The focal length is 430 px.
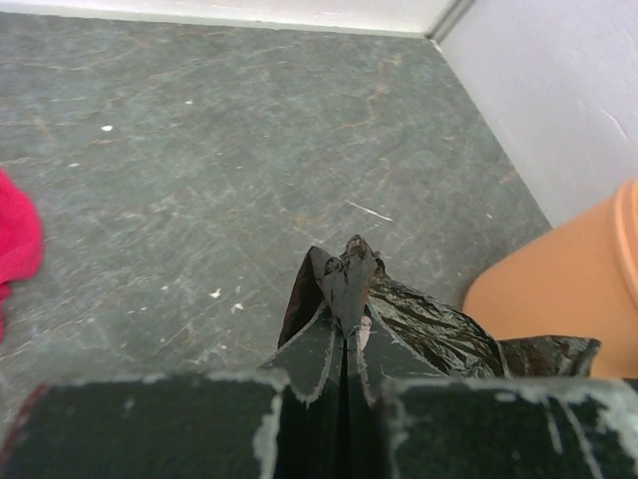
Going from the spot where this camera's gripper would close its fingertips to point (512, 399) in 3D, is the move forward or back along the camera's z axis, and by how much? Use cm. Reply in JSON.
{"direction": "back", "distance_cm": 11.8}

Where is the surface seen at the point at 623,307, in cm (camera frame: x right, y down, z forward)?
(25.6, 5.8, 34.0)

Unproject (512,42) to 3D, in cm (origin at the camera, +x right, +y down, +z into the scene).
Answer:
(34.8, -35.4, 74.5)

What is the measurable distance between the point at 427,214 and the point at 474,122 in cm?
27.3

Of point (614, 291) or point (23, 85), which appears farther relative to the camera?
point (23, 85)

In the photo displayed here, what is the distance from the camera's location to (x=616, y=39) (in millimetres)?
619

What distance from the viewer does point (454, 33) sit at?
0.836 meters

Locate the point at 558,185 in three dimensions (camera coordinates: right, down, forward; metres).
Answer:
(0.430, -0.097, 0.739)

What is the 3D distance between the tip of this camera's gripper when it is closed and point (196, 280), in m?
0.297

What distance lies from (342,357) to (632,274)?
348 mm

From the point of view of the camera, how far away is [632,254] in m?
0.336

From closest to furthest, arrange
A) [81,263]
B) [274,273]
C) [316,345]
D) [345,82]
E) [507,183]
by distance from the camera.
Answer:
[316,345] → [81,263] → [274,273] → [345,82] → [507,183]

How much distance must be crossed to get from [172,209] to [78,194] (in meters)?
0.081

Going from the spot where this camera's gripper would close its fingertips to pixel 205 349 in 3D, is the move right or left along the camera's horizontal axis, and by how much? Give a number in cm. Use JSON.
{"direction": "left", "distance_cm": 11.0}

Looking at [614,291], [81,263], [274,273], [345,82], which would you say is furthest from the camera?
[345,82]

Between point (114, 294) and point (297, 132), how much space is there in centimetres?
29.7

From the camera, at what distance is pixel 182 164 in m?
0.466

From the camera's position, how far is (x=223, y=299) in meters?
0.420

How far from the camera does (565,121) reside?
2.311ft

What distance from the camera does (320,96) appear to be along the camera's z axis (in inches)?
24.01

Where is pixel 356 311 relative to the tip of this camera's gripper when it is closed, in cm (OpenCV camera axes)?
(0.0, 0.0, -3.6)

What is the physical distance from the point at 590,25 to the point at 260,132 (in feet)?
1.805

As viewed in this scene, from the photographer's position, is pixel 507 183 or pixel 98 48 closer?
pixel 98 48

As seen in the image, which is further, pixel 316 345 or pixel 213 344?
pixel 213 344

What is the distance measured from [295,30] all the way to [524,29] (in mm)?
405

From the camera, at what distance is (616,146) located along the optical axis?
65.0 centimetres

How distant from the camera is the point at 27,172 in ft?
1.301
